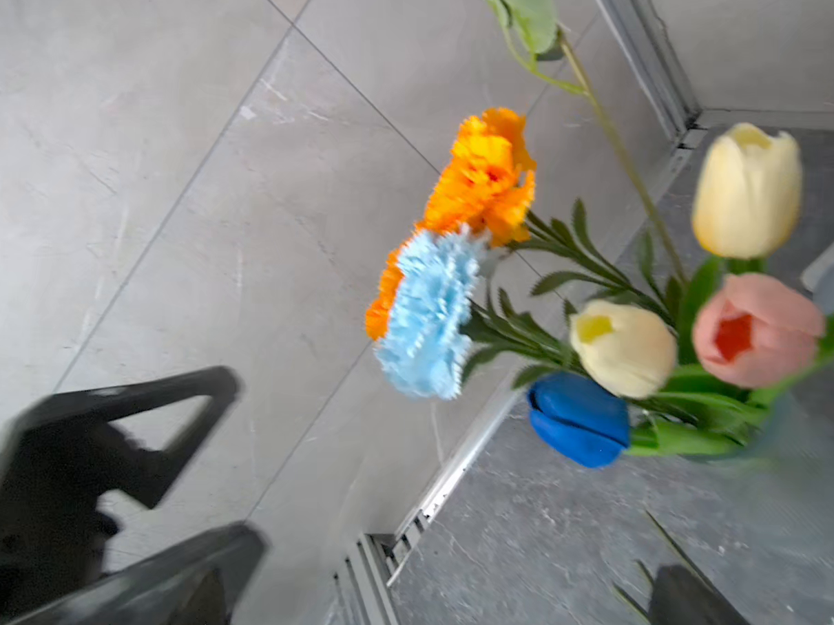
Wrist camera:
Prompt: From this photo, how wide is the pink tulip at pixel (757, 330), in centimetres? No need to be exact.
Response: 4 centimetres

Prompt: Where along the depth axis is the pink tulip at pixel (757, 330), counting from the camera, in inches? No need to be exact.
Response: 5 inches

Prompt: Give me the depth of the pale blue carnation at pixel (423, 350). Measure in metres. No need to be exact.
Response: 0.18 metres

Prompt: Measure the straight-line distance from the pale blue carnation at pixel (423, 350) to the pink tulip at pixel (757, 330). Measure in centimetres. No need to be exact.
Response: 11 centimetres

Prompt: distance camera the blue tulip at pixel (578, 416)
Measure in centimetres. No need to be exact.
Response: 18 centimetres

